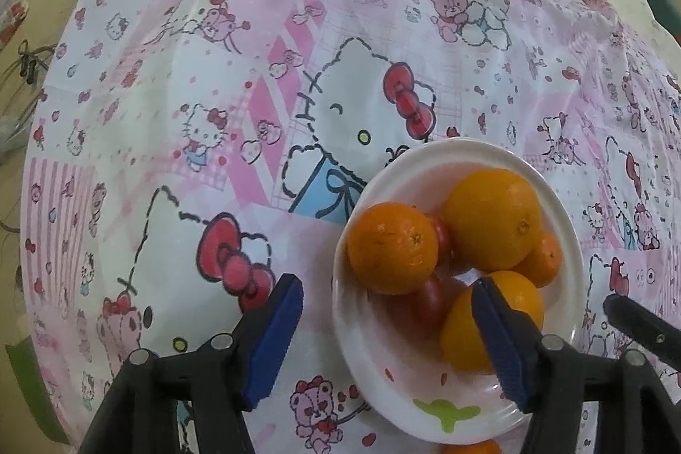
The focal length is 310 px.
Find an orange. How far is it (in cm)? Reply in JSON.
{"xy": [392, 248], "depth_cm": 13.0}
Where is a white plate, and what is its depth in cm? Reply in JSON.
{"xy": [569, 242], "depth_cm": 21.5}
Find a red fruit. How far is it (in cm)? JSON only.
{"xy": [432, 299], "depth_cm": 15.5}
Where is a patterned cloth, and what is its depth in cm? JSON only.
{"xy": [235, 82], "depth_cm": 14.9}
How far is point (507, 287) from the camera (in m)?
0.147
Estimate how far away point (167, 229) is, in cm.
11.1
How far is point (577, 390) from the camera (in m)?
0.052
